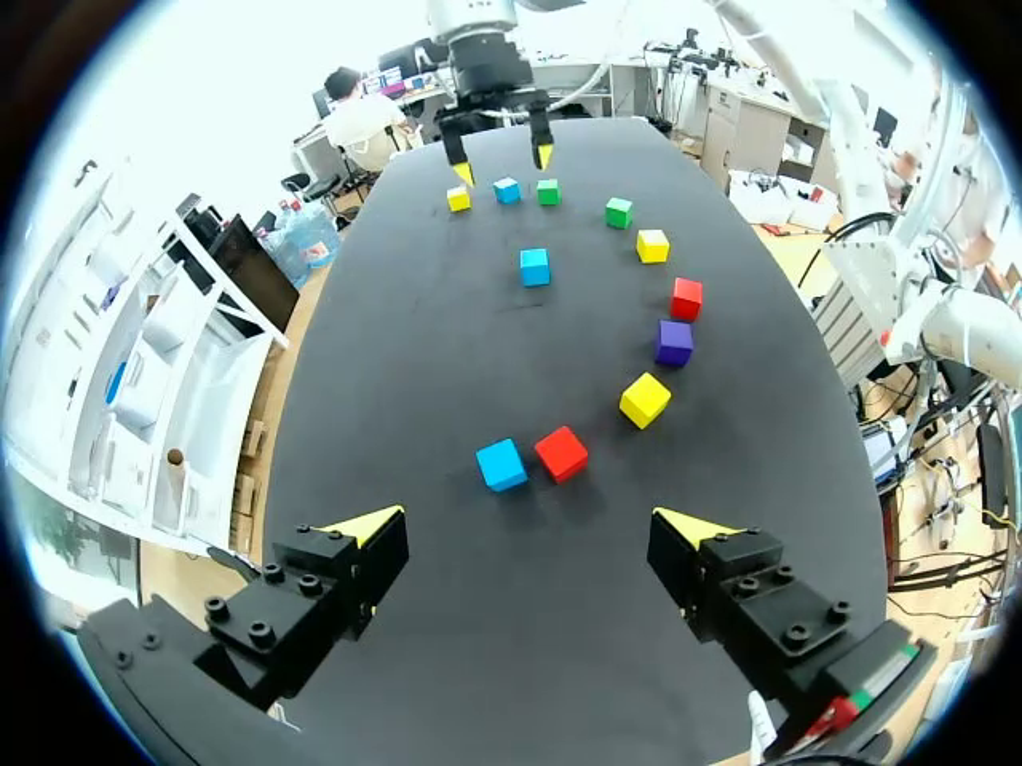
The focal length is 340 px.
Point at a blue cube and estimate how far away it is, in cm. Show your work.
Position in the image: (502, 466)
Endpoints: (492, 444), (509, 487)
Size in the image = sqrt((509 - 492)^2 + (487 - 444)^2) = 46 px
Actual size ≈ 3.6 cm
Distance from the camera = focal length * actual size / size in the image = 340 * 3.6 / 46 = 26.6 cm
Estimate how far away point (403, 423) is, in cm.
31.5
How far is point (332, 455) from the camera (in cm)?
30.8
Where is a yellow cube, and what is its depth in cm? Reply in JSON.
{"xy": [644, 399], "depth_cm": 26.1}
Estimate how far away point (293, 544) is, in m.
0.06
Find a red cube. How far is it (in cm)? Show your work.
Position in the image: (562, 454)
Endpoints: (550, 434), (575, 472)
Size in the image = sqrt((575 - 550)^2 + (472 - 434)^2) = 45 px
Actual size ≈ 3.6 cm
Distance from the camera = focal length * actual size / size in the image = 340 * 3.6 / 45 = 27.2 cm
